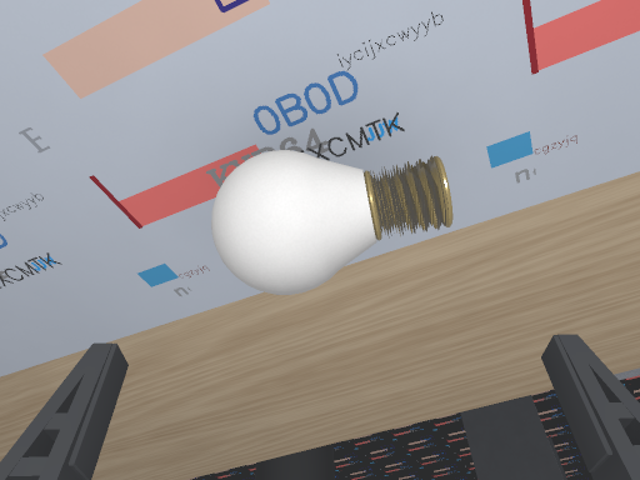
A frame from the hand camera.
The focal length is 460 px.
The surface at (190, 358) or the surface at (375, 75): which one is nearer the camera?
=> surface at (375, 75)
The bulb at (316, 215) to the surface at (590, 255), how far? Measure in mm.
=> 154
The surface at (599, 68) or the surface at (590, 255): which one is farther away from the camera?
=> surface at (590, 255)
distance from camera to the bulb at (316, 215)? Measure in mm.
=> 144
Estimate the distance that separates the surface at (44, 20) and the surface at (375, 75). Measure in mm.
=> 105
In this photo, does the surface at (44, 20) lie less than 80 millimeters from the point the shot was taken from?
=> No
